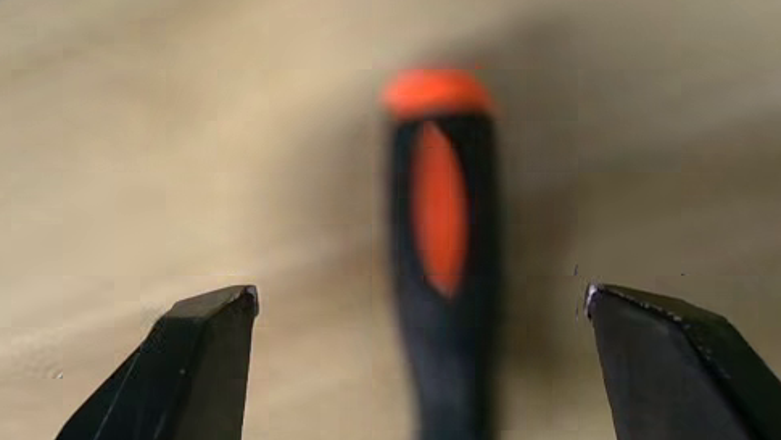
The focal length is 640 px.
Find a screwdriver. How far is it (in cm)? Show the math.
Position in the image: (445, 242)
Opposite edges: (401, 334), (496, 330)
Apparent span = √((496 − 401)² + (334 − 330)²) = 95 px
Actual span ≈ 1.9 cm
Depth = focal length × actual span / apparent span = 640 × 1.9 / 95 = 12.8 cm
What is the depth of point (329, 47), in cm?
15.3
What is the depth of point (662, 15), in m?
0.14
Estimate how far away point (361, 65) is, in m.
0.15
